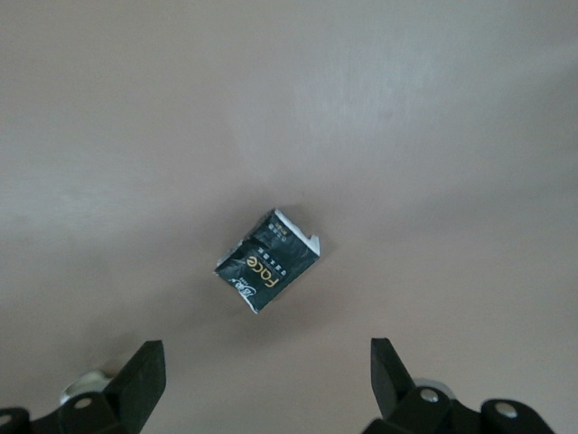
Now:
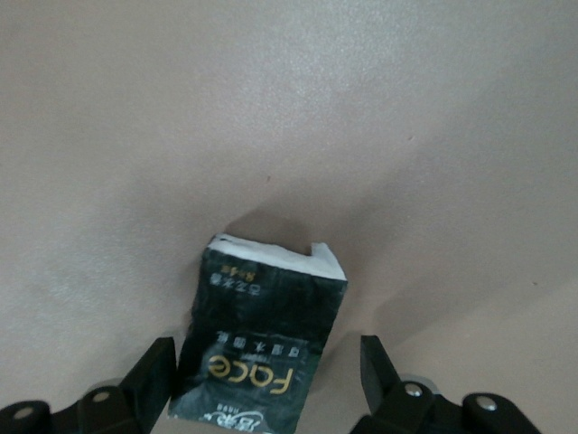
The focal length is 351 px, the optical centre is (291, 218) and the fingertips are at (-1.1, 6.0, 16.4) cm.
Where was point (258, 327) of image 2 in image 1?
[276, 254]
